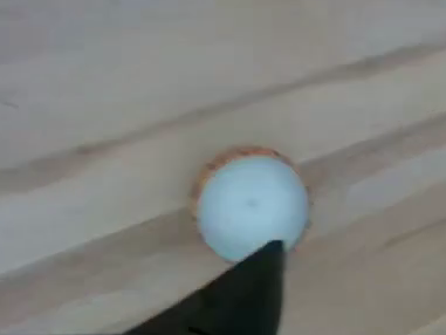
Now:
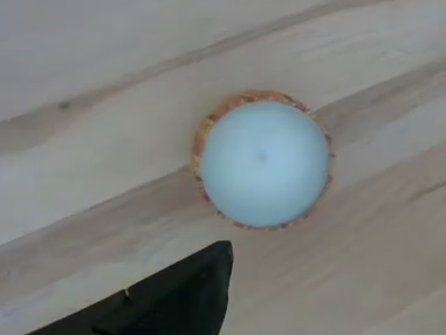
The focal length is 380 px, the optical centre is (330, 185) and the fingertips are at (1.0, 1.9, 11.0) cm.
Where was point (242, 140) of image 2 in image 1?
[236, 188]
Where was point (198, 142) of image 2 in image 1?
[196, 187]
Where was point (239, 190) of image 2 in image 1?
[230, 230]
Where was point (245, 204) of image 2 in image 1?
[234, 243]
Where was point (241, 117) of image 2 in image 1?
[237, 168]
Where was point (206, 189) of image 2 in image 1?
[200, 228]
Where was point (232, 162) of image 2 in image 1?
[226, 206]
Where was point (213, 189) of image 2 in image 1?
[207, 228]
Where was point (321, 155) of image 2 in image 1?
[302, 203]
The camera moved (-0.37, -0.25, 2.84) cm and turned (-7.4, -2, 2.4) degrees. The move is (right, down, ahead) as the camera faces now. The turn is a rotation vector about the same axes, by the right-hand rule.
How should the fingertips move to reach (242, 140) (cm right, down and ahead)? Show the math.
In image 1: (236, 188)
Lens distortion: small
With the camera's turn undone = (236, 188) rotated by (7.4, 2, -2.4) degrees = (249, 143)
Disparity in x = 249 - 242 = 7 px, too small to triangulate
Depth ≈ 16.0 cm
Right of the camera = (x - centre x) × depth / focal length = (242 - 330) × 16.0 / 380 = -3.7 cm
Down from the camera = (y - centre y) × depth / focal length = (140 - 185) × 16.0 / 380 = -1.9 cm
Offset = (right, down, depth) - fingertips = (-3.7, -1.9, 16.0) - (1.0, 1.9, 11.0) = (-4.7, -3.8, 5.0) cm
Would the fingertips close on that exact spot? no
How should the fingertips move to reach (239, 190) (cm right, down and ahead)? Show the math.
In image 1: (230, 230)
Lens distortion: small
With the camera's turn undone = (230, 230) rotated by (7.4, 2, -2.4) degrees = (246, 184)
Disparity in x = 246 - 239 = 7 px, too small to triangulate
Depth ≈ 16.2 cm
Right of the camera = (x - centre x) × depth / focal length = (239 - 330) × 16.2 / 380 = -3.9 cm
Down from the camera = (y - centre y) × depth / focal length = (190 - 185) × 16.2 / 380 = 0.2 cm
Offset = (right, down, depth) - fingertips = (-3.9, 0.2, 16.2) - (1.0, 1.9, 11.0) = (-4.9, -1.7, 5.2) cm
Would the fingertips close on that exact spot? no
